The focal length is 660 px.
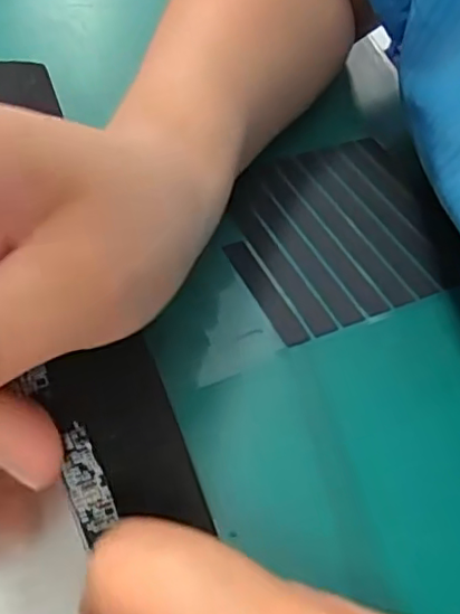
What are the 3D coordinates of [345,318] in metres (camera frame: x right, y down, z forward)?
(0.042, 0.002, 0.253)

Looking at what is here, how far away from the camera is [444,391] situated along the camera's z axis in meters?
0.24

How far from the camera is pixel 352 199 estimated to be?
29.6 centimetres

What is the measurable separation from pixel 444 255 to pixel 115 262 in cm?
17.5

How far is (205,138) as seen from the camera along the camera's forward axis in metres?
0.20

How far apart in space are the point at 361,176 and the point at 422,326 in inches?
3.33

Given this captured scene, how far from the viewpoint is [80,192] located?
141 mm

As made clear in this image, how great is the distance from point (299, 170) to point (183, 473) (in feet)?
0.52

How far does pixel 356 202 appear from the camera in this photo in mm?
295

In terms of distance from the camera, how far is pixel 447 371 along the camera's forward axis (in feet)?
0.81

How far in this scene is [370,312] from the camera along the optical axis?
0.26 m

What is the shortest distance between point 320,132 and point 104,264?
0.675ft

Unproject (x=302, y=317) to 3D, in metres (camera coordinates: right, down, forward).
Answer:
(0.026, 0.002, 0.248)

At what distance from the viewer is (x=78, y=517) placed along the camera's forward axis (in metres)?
0.18

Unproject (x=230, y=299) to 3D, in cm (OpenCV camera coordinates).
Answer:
(0.0, -0.4, 25.0)

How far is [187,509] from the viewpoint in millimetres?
191

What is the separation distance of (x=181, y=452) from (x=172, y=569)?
0.07 meters
